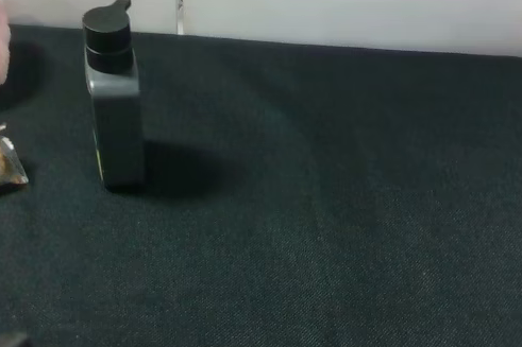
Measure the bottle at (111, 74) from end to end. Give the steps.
Physical size ≈ 14.0 cm
Opposite edges: (104, 6), (124, 186)
Size in the image = sqrt((124 - 104)^2 + (186 - 6)^2) = 181 px
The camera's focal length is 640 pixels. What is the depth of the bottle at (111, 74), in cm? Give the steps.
Depth = focal length * physical size / size in the image = 640 * 14.0 / 181 = 49.5 cm
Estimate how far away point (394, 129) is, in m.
0.607
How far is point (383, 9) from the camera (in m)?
0.688
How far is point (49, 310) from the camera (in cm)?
43.7
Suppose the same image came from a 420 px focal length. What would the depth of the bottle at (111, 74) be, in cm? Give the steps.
Depth = focal length * physical size / size in the image = 420 * 14.0 / 181 = 32.5 cm
